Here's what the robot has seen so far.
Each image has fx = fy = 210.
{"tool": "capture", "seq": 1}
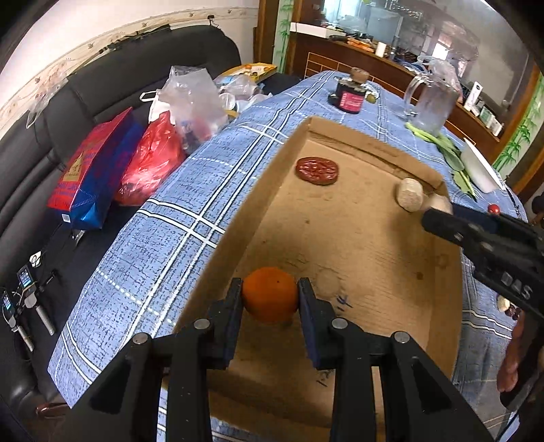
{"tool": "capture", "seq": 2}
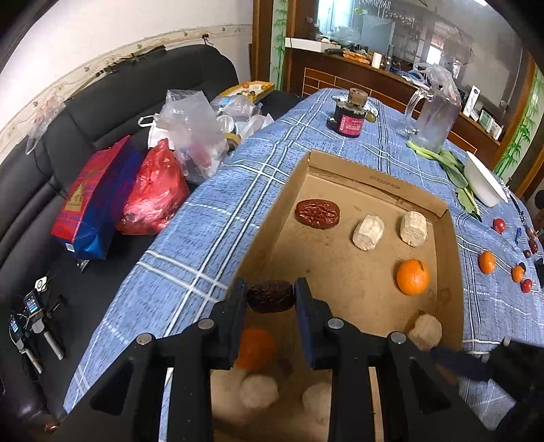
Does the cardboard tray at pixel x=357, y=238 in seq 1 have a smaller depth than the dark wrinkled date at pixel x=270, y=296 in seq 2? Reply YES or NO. NO
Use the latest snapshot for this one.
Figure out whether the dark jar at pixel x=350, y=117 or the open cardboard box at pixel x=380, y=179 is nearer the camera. The open cardboard box
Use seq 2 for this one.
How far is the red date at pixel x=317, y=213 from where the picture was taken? 19.6 centimeters
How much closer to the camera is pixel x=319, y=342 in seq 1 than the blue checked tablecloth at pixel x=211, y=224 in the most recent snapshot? 13.0 centimeters
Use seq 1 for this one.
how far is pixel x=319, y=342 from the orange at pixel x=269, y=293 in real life 3.9 centimeters
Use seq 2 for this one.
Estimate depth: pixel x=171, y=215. 53.6 centimeters
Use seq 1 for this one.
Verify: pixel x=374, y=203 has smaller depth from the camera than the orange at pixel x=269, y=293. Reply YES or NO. NO
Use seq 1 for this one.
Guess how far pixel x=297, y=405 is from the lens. 10.7 centimeters
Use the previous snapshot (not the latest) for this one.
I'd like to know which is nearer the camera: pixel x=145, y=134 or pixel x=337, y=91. Pixel x=337, y=91
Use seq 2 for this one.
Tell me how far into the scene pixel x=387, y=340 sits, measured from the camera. 6.3 centimeters
